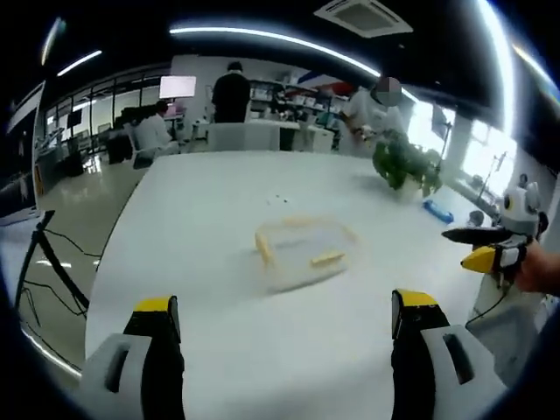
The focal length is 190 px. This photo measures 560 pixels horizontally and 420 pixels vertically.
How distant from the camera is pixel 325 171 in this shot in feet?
2.87

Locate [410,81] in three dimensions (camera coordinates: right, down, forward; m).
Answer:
(3.496, -3.578, 3.322)

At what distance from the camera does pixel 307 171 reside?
84.7 cm

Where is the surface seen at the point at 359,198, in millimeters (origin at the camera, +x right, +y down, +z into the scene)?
(282, -46, 670)

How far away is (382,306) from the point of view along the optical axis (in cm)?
27.5

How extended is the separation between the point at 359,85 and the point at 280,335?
6.26 meters

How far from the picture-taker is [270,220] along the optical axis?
46.4 cm

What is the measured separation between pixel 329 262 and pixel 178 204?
425mm

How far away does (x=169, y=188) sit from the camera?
536mm

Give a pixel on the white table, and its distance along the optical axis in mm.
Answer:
[210, 201], 501 mm

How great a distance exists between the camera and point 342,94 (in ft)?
15.31

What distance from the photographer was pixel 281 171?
2.585 ft

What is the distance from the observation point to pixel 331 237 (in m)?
0.44

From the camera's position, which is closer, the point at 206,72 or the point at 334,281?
the point at 334,281

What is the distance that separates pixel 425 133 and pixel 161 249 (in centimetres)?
599.2

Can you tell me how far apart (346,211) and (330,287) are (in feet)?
1.01

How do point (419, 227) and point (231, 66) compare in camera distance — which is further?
point (231, 66)

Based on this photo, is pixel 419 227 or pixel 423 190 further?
pixel 423 190
